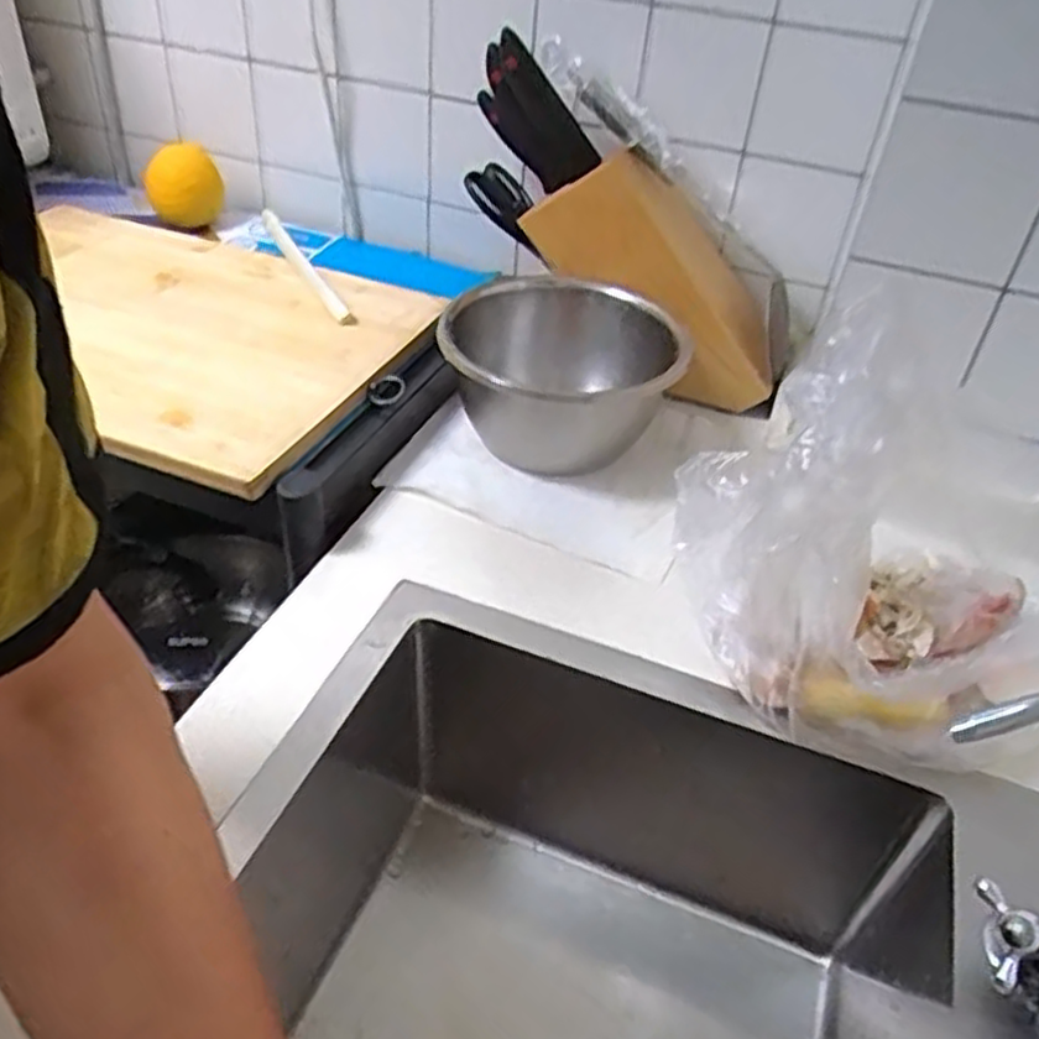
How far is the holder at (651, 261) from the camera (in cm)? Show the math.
Opposite edges: (566, 185), (770, 396)
Actual size ≈ 25.3 cm
Apparent size = sqrt((770 - 566)^2 + (396 - 185)^2) = 293 px
Focal length ≈ 870 px
Distance from the camera = focal length * actual size / apparent size = 870 * 25.3 / 293 = 75.1 cm
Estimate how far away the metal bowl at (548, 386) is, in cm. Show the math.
Opposite edges: (440, 352), (691, 352)
Actual size ≈ 20.9 cm
Apparent size = 691 - 440 = 251 px
Distance from the camera = focal length * actual size / apparent size = 870 * 20.9 / 251 = 72.4 cm
